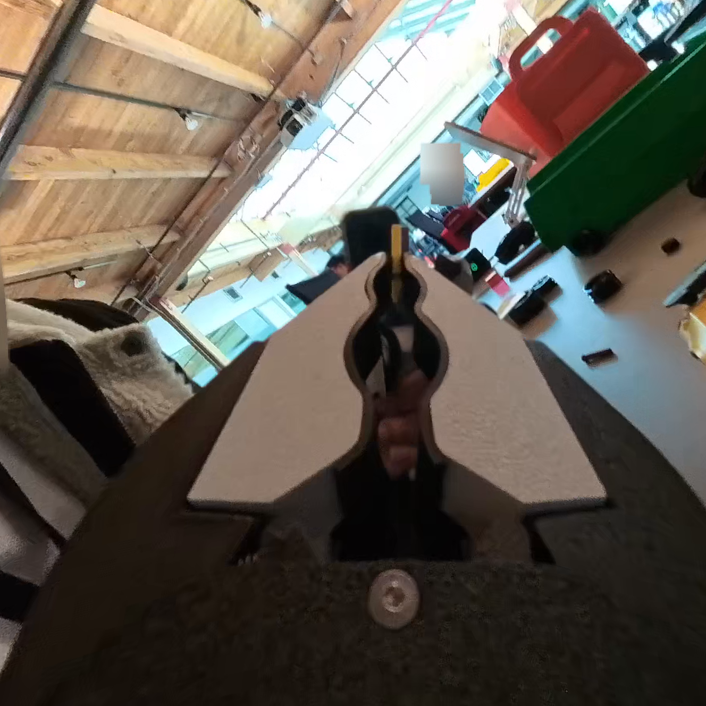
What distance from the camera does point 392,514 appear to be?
326 mm

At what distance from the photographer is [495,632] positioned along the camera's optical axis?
0.162ft

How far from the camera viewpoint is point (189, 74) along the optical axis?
3.843m

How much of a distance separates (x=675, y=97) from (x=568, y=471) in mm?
524

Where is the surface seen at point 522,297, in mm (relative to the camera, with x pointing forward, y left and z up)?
(487, -207, 70)

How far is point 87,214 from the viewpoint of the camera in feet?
14.634

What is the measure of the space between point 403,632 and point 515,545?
0.019 meters

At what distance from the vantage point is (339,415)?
80 millimetres

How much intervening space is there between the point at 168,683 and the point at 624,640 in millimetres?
48

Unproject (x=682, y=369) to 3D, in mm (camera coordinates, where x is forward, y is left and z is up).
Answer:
(228, -192, -8)

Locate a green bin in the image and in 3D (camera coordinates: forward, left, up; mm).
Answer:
[665, 135], at (402, -342, 238)

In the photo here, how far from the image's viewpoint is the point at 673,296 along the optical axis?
0.616ft

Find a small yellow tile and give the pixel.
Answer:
(397, 251)

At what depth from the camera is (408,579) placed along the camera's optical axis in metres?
0.055

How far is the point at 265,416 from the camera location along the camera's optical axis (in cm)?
8.2

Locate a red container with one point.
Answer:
(565, 86)
